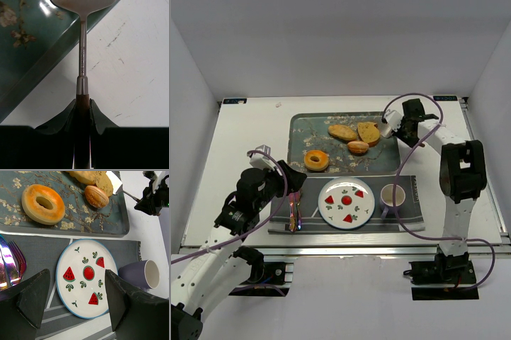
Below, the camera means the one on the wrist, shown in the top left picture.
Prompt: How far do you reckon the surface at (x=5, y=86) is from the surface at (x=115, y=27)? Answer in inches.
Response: about 5.2 inches

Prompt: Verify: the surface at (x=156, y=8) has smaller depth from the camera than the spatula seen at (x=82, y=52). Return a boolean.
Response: false

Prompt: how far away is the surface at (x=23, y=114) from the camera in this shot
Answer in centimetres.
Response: about 16.8 centimetres

